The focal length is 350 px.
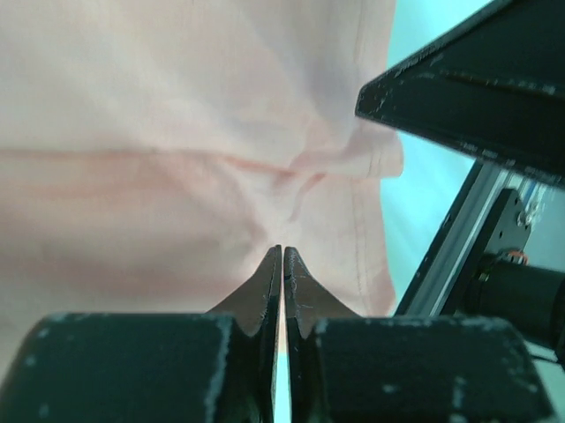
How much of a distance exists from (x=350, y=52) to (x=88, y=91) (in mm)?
136

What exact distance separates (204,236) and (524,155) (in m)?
0.122

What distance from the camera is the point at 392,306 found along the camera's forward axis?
0.230m

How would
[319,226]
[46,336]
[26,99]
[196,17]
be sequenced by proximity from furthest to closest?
[319,226] → [196,17] → [26,99] → [46,336]

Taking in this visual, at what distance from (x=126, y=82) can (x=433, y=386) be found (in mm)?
136

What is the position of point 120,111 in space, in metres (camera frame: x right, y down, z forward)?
(-0.060, -0.038, 0.125)

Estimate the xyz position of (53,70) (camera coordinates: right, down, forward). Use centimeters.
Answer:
(-7.7, -4.8, 11.3)

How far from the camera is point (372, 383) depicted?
0.031 metres

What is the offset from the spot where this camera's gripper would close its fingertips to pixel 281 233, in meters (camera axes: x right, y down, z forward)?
(0.000, -0.008, 0.025)

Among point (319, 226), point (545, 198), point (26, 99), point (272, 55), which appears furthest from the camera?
point (545, 198)

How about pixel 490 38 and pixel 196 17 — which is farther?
pixel 196 17

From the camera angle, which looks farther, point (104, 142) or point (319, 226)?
point (319, 226)

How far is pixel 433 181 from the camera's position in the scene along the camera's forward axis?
0.857 ft

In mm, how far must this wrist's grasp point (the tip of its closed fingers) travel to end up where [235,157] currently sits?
49

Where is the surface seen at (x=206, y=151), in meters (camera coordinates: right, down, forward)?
(-0.034, -0.027, 0.146)

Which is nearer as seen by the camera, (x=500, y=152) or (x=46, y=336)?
(x=46, y=336)

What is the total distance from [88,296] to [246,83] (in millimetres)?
111

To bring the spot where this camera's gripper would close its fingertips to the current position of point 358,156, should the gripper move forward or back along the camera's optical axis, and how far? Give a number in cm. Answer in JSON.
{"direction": "forward", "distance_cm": 5.4}

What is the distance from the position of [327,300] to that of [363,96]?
90 millimetres

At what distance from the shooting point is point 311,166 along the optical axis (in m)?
0.184

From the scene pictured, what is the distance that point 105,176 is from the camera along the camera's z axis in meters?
0.126

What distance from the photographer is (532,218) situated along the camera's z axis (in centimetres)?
36.4

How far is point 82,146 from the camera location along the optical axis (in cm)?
12.0

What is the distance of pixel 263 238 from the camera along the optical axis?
0.168m

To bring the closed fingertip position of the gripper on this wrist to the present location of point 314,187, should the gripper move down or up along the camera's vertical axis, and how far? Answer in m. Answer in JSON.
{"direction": "up", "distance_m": 0.032}

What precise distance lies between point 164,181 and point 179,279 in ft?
0.138

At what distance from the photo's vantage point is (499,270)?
28.9 cm
